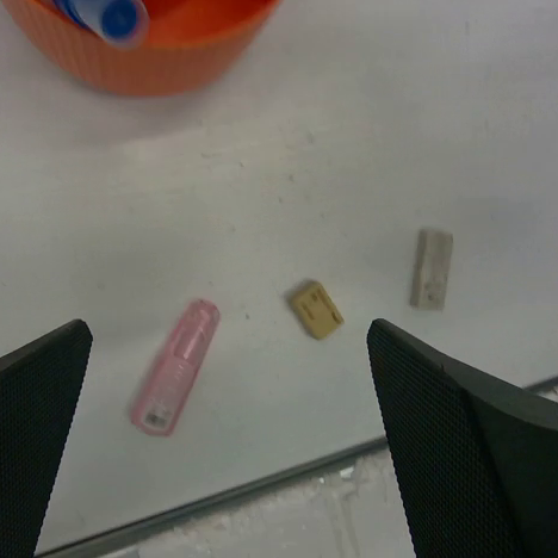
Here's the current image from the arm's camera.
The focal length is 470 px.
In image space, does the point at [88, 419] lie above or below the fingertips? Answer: Below
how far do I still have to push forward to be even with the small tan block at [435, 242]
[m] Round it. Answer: 0.15 m
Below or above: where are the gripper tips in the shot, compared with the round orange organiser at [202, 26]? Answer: Below
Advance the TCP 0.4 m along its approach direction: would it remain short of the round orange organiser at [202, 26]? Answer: No
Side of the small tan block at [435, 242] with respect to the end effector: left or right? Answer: Right
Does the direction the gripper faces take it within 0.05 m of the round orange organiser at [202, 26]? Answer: Yes
